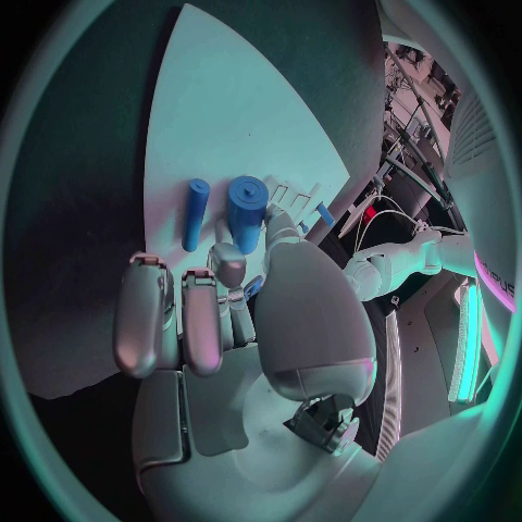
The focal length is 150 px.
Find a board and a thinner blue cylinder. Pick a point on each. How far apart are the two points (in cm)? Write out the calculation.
Board: pixel (218, 99), depth ≈ 6.2 cm
Thinner blue cylinder: pixel (195, 212), depth ≈ 9.5 cm
Offset across the image ≈ 5.1 cm
Depth offset = 9.5 − 6.2 = 3.3 cm
Straight-line distance = √(offset across the image² + depth offset²) = √(5.1² + 3.3²) = 6.1 cm
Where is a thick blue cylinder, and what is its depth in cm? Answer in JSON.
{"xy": [249, 210], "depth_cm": 11.1}
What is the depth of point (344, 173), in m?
0.257
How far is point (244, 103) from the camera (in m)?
0.072
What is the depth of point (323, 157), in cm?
16.8
